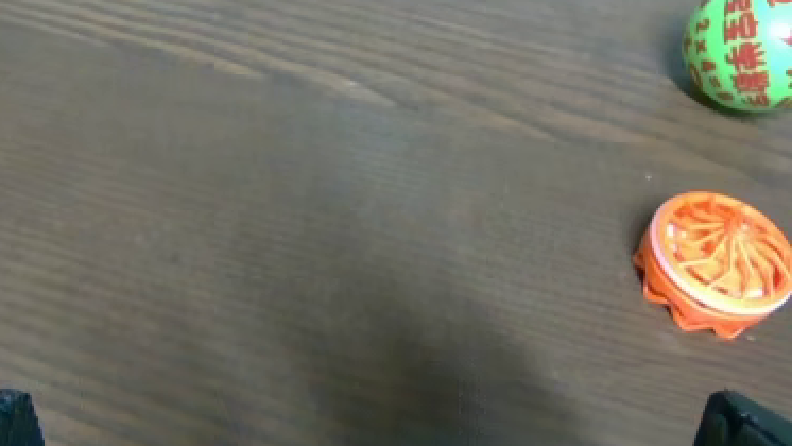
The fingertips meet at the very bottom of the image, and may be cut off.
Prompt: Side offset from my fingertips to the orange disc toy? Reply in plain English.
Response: Approximately 5.0 inches to the right.

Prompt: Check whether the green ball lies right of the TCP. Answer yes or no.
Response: Yes

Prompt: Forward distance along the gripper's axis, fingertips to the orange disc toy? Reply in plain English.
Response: About 5.3 inches, forward only.

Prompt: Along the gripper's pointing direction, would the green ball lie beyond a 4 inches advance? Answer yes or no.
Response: Yes

